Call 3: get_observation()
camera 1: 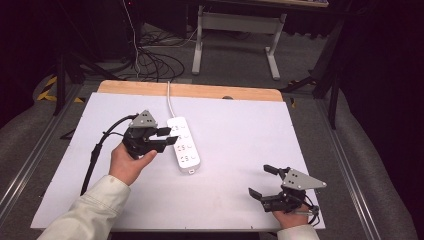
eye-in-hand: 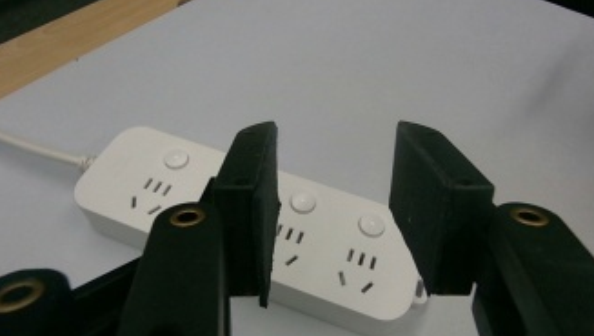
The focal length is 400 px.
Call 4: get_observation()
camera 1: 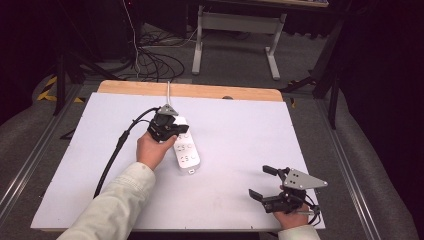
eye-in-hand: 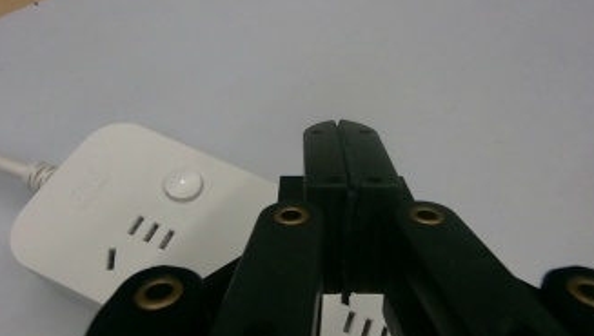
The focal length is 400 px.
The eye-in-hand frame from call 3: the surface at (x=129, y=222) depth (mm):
224
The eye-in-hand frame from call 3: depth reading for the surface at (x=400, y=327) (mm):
222
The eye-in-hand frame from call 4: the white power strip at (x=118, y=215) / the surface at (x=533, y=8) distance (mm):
324
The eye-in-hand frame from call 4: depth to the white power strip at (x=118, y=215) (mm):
148
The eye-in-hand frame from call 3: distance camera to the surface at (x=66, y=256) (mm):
243
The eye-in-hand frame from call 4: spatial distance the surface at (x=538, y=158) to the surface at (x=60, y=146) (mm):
257
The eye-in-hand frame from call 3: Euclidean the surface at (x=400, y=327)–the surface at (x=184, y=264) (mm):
191
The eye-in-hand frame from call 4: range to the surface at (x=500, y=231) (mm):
195
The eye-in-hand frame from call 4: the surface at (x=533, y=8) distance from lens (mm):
300
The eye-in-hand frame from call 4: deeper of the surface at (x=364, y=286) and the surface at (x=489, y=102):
surface at (x=489, y=102)
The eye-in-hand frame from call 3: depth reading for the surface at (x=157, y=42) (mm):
372
